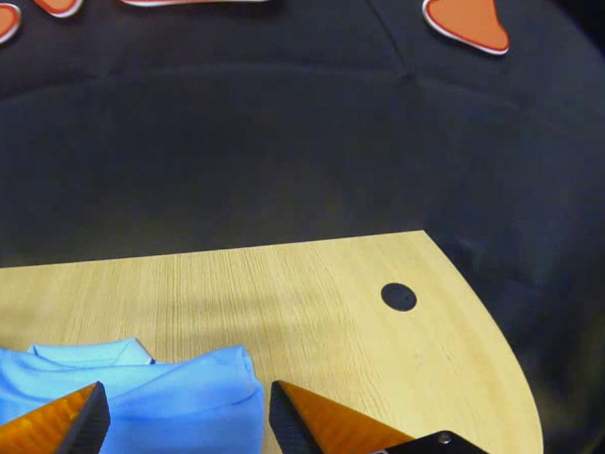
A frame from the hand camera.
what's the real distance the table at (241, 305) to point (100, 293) 18.3 centimeters
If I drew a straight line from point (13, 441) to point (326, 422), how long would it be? 11.4 centimeters
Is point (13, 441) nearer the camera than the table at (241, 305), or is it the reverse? Point (13, 441)
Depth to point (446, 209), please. 49.8 centimeters
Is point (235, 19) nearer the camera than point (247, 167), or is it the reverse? Point (235, 19)
